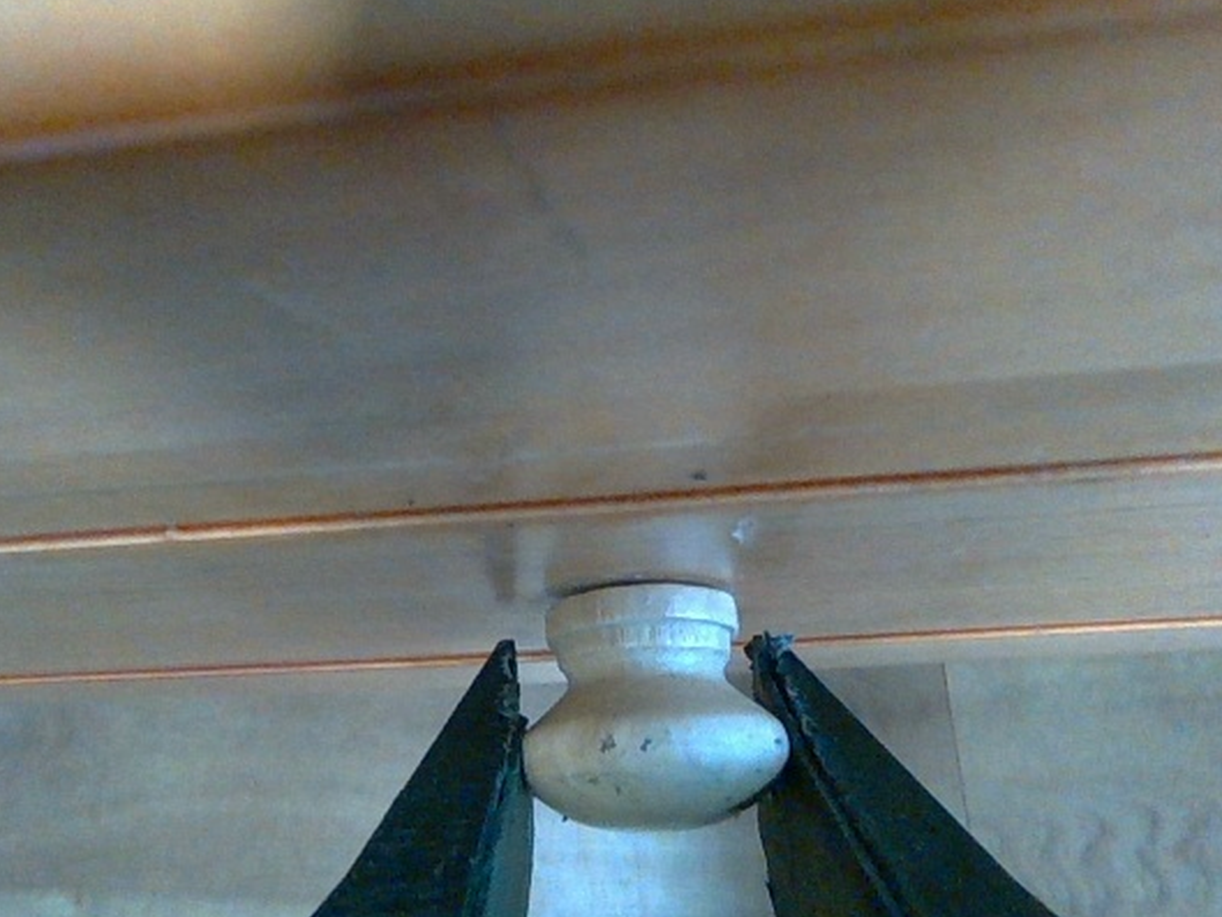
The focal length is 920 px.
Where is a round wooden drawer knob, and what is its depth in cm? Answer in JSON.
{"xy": [654, 737], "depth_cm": 7.6}
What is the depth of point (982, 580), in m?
0.09
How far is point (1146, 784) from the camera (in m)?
0.37
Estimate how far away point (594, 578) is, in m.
0.09
